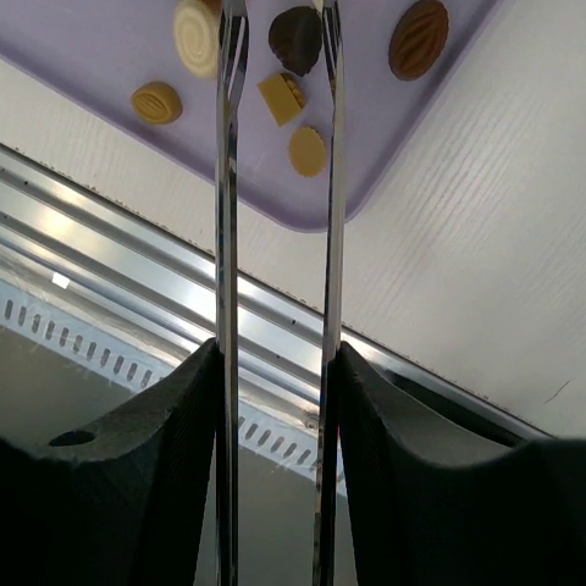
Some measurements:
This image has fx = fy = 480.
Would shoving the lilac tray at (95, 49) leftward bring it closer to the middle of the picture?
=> No
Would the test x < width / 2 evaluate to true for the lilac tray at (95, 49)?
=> Yes
